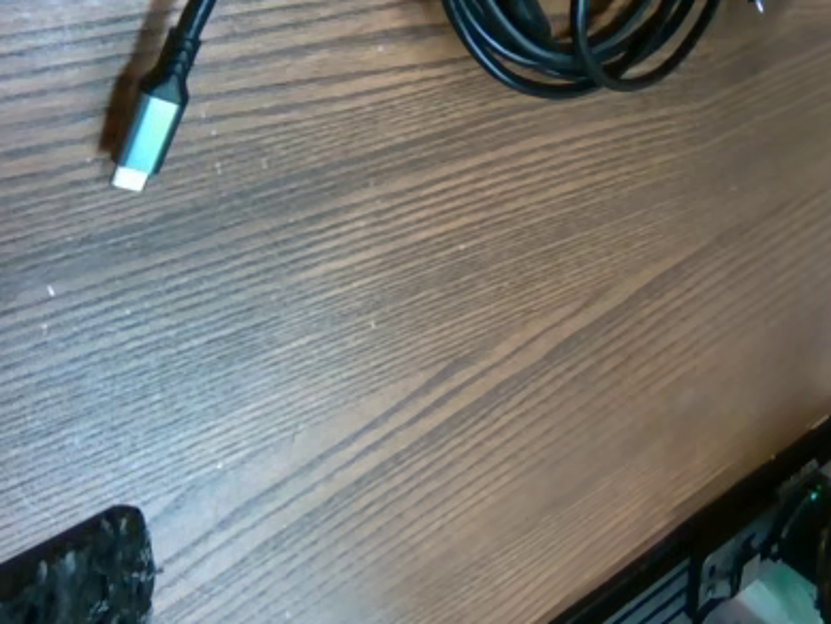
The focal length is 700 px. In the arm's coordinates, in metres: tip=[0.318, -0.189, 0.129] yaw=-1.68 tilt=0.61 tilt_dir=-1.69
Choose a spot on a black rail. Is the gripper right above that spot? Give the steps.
Black rail: pixel (772, 516)
Going straight down, the gripper lands at: (207, 238)
Error right in the image ≈ 0.307 m
Error up in the image ≈ -0.252 m
Image right, in the arm's axes = (cos(yaw), sin(yaw)) = (cos(-1.68), sin(-1.68)) = (-0.109, -0.994)
Image up, in the arm's axes = (-sin(yaw), cos(yaw)) = (0.994, -0.109)
Move = error right × image right + error up × image up = 0.307 × (-0.109, -0.994) + (-0.252) × (0.994, -0.109) = (-0.284, -0.278) m
New position = tip + move = (0.318, -0.189) + (-0.284, -0.278) = (0.034, -0.467) m
Length of the move = √((-0.284)² + (-0.278)²) = 0.397 m
Lined up (within 0.02 m)? 0.397 ≥ 0.02, so no
